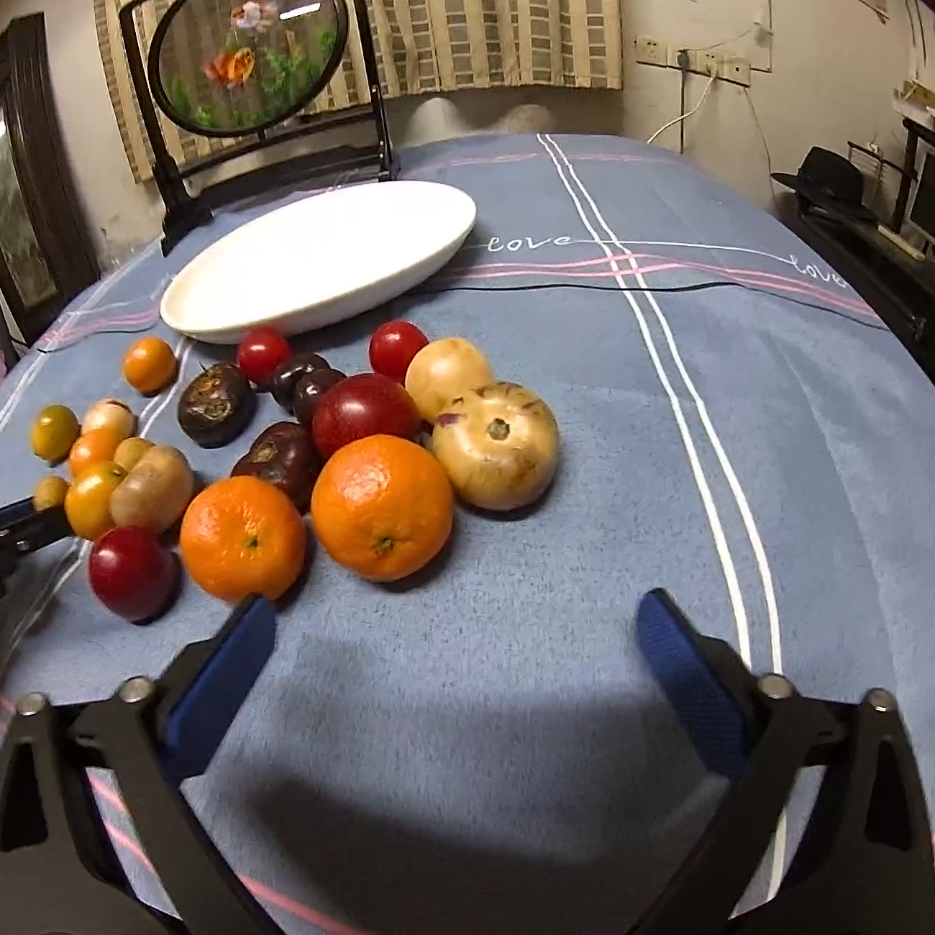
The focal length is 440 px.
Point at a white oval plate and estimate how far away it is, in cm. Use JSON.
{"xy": [325, 257], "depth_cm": 32.2}
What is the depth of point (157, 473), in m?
0.154
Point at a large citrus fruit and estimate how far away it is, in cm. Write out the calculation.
Position in the image: (381, 498)
Edges: (321, 472), (446, 541)
Span in the image = √((446 - 321)² + (541 - 472)²) = 143 px
Physical span ≈ 4.4 cm
Distance = focal length × physical span / span in the image = 440 × 4.4 / 143 = 13.5 cm
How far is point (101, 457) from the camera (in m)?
0.180
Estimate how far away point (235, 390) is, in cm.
20.2
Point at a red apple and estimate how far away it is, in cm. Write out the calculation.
Position in the image: (365, 403)
Edges: (311, 423), (412, 400)
Span in the image = √((412 - 311)² + (423 - 400)²) = 104 px
Physical span ≈ 4.0 cm
Distance = focal length × physical span / span in the image = 440 × 4.0 / 104 = 16.9 cm
